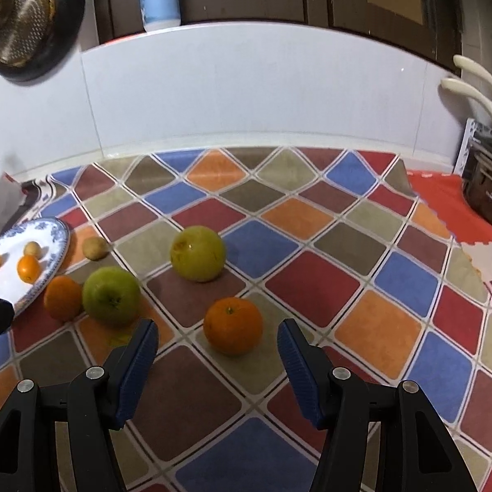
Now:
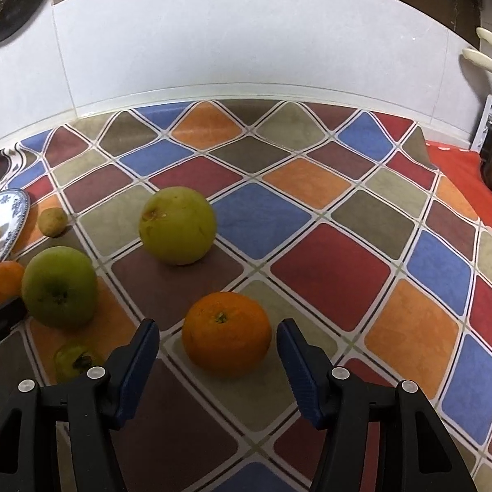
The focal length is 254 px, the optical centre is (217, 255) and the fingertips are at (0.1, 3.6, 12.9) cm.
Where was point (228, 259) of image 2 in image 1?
[234, 278]
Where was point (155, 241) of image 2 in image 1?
[183, 264]
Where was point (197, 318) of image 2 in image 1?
[214, 312]
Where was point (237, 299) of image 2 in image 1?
[240, 301]
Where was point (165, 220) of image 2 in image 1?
[191, 250]
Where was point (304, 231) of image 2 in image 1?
[292, 256]
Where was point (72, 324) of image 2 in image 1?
[120, 322]
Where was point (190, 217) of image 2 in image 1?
[207, 248]
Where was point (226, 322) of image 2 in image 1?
[233, 313]
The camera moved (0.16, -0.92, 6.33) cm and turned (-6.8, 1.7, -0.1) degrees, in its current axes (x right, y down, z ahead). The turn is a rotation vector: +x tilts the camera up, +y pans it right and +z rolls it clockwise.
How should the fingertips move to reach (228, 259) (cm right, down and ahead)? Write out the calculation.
Same point in image 1: (234, 278)
Lens distortion: small
Corrected for the turn = (234, 278) rotated by (6.8, -1.7, 0.1) degrees = (226, 248)
Parallax in y = 248 - 259 = -11 px
Pixels from centre = 248 - 255 = -7 px
Depth = (focal length × move down - pixels from centre × move ahead) / parallax = (254 × (-0.92) - (-7) × 6.33) / (-11) = (-233.68 - (-44.31)) / (-11) = -189.37 / (-11) = 17.2 cm
Right of the camera = (x - centre x) × depth / focal length = (228 - 217) × 17.2 / 254 = 0.7 cm
Down from the camera = (y - centre y) × depth / focal length = (259 - 255) × 17.2 / 254 = 0.3 cm
From the fingertips = (right, down, depth) - fingertips = (0.7, 0.3, 17.2) - (0.1, 3.6, 12.9) = (0.6, -3.3, 4.3) cm
Between the fingers? no
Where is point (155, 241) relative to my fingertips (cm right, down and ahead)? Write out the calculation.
Same point in image 1: (183, 264)
Lens distortion: too large to triangulate
Depth ≈ 14.1 cm
Right of the camera ≈ -3.6 cm
Down from the camera ≈ -0.8 cm
From the fingertips = (right, down, depth) - fingertips = (-3.6, -0.8, 14.1) - (0.1, 3.6, 12.9) = (-3.7, -4.4, 1.2) cm
Between the fingers? no
